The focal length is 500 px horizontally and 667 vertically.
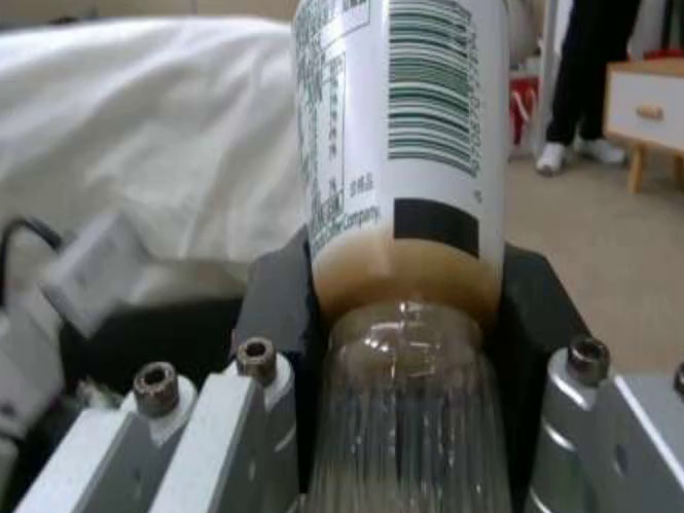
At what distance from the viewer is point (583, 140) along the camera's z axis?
7.347 ft

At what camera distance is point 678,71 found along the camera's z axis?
1640mm

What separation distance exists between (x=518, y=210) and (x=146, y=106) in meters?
1.572

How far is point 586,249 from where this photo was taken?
1.509m

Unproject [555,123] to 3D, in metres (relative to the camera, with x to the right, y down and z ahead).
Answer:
(0.945, -0.439, 2.202)

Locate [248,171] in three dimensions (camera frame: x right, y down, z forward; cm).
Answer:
(-9.5, -6.5, 51.6)

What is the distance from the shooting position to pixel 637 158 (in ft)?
6.119

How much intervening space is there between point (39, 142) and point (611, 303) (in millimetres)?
1230

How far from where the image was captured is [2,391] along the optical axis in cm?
20.4

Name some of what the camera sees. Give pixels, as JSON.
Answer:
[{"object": "bottle", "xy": [402, 141]}]

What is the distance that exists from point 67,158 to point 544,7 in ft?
8.306

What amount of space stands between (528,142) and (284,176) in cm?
213.0

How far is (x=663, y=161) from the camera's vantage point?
2.148 m

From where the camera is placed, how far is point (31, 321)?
0.217 metres

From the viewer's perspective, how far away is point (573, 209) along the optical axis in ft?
5.917

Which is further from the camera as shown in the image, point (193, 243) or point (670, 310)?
point (670, 310)

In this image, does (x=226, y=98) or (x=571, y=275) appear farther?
(x=571, y=275)

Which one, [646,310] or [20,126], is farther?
[646,310]
